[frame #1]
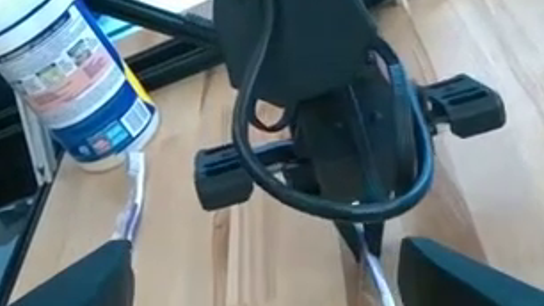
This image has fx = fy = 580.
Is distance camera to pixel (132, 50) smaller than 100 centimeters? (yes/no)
yes
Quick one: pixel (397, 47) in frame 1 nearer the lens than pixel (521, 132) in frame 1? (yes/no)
no
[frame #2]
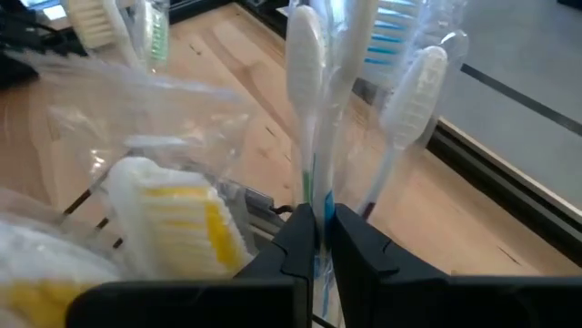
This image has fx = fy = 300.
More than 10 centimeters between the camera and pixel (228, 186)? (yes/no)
yes
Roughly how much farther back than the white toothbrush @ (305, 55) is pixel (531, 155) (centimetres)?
120.8
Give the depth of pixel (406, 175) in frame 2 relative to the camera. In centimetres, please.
25.9
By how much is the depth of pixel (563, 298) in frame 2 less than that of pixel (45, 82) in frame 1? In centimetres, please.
48.6
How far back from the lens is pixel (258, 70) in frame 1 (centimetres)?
24.5
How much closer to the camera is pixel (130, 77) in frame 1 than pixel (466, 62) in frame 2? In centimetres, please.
115.7
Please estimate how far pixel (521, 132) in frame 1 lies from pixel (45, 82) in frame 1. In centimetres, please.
40.1
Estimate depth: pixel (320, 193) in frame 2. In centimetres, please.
9.7
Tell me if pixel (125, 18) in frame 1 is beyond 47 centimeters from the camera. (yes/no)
yes
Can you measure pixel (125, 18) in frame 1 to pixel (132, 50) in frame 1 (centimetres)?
12.3
